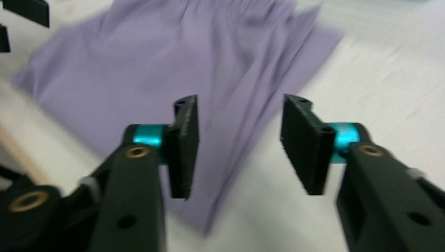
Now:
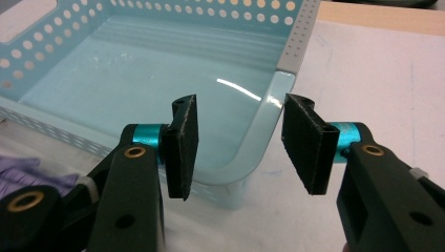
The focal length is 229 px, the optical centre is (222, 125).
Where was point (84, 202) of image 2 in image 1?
on the gripper
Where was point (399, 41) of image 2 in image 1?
out of view
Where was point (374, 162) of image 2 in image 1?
on the gripper
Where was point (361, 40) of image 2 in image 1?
out of view
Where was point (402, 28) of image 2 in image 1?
out of view
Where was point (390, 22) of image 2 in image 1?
out of view
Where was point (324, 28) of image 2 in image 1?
out of view
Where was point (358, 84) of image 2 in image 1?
out of view
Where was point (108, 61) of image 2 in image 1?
out of view
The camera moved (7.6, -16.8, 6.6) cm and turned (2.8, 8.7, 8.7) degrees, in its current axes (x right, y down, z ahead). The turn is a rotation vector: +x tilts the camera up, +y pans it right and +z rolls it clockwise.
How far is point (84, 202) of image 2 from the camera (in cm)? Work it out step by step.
In image 1: it moves with the camera, so can't triangulate
Estimated depth ≈ 6.5 cm
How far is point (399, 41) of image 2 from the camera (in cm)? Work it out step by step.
In image 1: out of view, so can't triangulate
Estimated depth ≈ 23.2 cm
